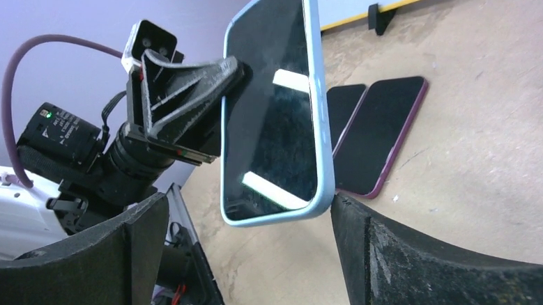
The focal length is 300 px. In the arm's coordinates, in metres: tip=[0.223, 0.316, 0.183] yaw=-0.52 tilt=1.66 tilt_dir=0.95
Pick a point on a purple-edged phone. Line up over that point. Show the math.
Purple-edged phone: pixel (377, 127)
Going straight down, the gripper lands at: (262, 206)
Gap right in the image: about 0.032 m
Gap up in the image: about 0.172 m
Image right, in the arm's axes = (cos(yaw), sin(yaw)) = (cos(-0.52), sin(-0.52)) = (0.868, -0.497)
Image up, in the arm's axes = (-sin(yaw), cos(yaw)) = (0.497, 0.868)
Move = gap right * image right + gap up * image up = 0.032 * (0.868, -0.497) + 0.172 * (0.497, 0.868) = (0.113, 0.133) m
Goal = tip + move = (0.223, 0.316) + (0.113, 0.133) = (0.336, 0.449) m
Distance to move = sqrt(0.113^2 + 0.133^2) = 0.175 m
Lined up to begin with (within 0.02 m)? 0.175 >= 0.02, so no
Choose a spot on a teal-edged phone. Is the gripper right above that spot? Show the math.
Teal-edged phone: pixel (277, 163)
Going straight down, the gripper lands at: (262, 206)
Gap right in the image: about 0.017 m
Gap up in the image: about 0.015 m
Image right, in the arm's axes = (cos(yaw), sin(yaw)) = (cos(-0.52), sin(-0.52)) = (0.868, -0.497)
Image up, in the arm's axes = (-sin(yaw), cos(yaw)) = (0.497, 0.868)
Move = gap right * image right + gap up * image up = 0.017 * (0.868, -0.497) + 0.015 * (0.497, 0.868) = (0.022, 0.005) m
Goal = tip + move = (0.223, 0.316) + (0.022, 0.005) = (0.245, 0.321) m
Distance to move = sqrt(0.022^2 + 0.005^2) = 0.023 m
Lined up (within 0.02 m)? 0.023 >= 0.02, so no
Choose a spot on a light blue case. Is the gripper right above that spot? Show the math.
Light blue case: pixel (320, 202)
Going straight down, the gripper lands at: (262, 206)
Gap right in the image: about 0.029 m
Gap up in the image: about -0.013 m
Image right, in the arm's axes = (cos(yaw), sin(yaw)) = (cos(-0.52), sin(-0.52)) = (0.868, -0.497)
Image up, in the arm's axes = (-sin(yaw), cos(yaw)) = (0.497, 0.868)
Move = gap right * image right + gap up * image up = 0.029 * (0.868, -0.497) + (-0.013) * (0.497, 0.868) = (0.019, -0.026) m
Goal = tip + move = (0.223, 0.316) + (0.019, -0.026) = (0.242, 0.290) m
Distance to move = sqrt(0.019^2 + (-0.026)^2) = 0.032 m
Lined up (within 0.02 m)? 0.032 >= 0.02, so no
